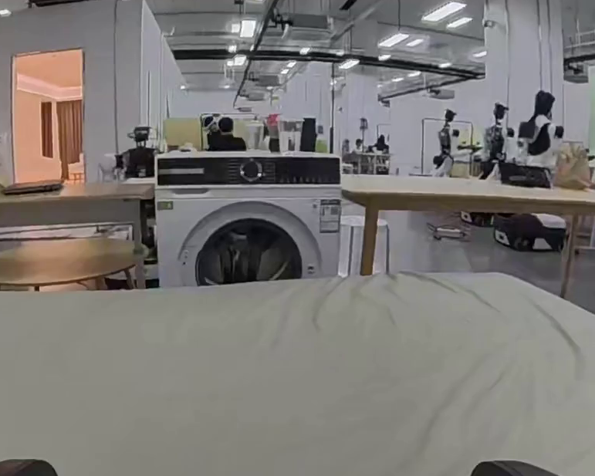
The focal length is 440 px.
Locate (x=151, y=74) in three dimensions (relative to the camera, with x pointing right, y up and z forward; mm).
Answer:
(-2253, 2608, 6372)

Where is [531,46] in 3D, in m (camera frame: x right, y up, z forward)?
(3.575, 2.913, 5.718)

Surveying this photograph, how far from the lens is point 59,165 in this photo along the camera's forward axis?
6198 mm

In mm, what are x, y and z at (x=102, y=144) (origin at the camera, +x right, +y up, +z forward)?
(-2742, 1356, 5731)

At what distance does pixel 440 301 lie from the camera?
0.845 meters

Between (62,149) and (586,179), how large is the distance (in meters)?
6.750

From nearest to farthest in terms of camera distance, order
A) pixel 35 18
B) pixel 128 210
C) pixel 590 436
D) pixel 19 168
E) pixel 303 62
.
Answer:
1. pixel 590 436
2. pixel 128 210
3. pixel 35 18
4. pixel 19 168
5. pixel 303 62

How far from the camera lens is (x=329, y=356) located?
0.610 metres

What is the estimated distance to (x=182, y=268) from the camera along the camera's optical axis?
135.0 centimetres

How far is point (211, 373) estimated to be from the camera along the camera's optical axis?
0.553 m

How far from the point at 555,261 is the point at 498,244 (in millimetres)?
657

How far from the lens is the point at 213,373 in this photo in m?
0.553

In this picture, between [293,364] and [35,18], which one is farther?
[35,18]

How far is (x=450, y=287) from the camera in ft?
3.068

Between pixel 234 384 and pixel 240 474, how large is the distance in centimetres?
17.0

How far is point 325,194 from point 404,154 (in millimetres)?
6740

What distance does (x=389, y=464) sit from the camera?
386mm

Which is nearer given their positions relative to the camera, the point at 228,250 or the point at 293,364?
the point at 293,364

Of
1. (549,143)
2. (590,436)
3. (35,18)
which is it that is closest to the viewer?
(590,436)

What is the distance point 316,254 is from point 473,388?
932 mm

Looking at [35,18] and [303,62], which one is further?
[303,62]

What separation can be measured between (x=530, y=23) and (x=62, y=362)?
731.1 cm

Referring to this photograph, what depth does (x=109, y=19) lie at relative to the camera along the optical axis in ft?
17.703
